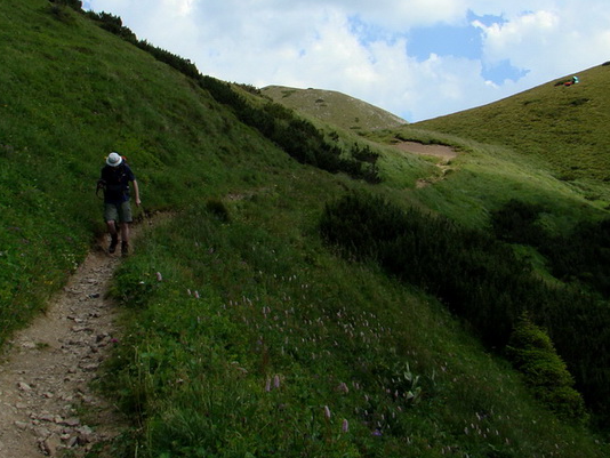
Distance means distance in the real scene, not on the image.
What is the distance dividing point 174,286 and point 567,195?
4162 centimetres

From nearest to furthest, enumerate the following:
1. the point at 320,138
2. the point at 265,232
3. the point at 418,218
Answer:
the point at 265,232
the point at 418,218
the point at 320,138

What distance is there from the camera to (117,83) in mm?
21466

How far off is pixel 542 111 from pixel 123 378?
80.5m

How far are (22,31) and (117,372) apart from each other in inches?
851

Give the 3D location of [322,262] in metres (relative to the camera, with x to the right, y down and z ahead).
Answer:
(0.42, 0.88, 13.82)

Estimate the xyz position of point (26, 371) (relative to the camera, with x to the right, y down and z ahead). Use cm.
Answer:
(-394, 200, 646)

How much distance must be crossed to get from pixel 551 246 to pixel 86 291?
31.2 metres

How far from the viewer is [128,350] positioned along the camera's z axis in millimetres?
6638

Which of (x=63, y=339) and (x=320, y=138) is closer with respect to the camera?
(x=63, y=339)

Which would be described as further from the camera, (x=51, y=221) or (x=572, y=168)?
(x=572, y=168)

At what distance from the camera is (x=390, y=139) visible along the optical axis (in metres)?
55.4

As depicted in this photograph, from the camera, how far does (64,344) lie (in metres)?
7.44

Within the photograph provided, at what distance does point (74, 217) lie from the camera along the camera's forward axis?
12.1m

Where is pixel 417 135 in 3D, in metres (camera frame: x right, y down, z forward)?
(13.32, -11.63, 58.75)

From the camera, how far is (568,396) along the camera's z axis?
12.2 metres

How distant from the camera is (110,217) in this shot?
11678mm

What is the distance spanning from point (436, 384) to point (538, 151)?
6064 cm

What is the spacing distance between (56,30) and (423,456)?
26799 mm

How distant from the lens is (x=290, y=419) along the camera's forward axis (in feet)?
19.1

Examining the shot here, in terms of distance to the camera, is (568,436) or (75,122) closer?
(568,436)

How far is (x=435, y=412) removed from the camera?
887 centimetres

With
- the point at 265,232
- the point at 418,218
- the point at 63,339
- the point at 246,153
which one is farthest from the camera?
the point at 246,153
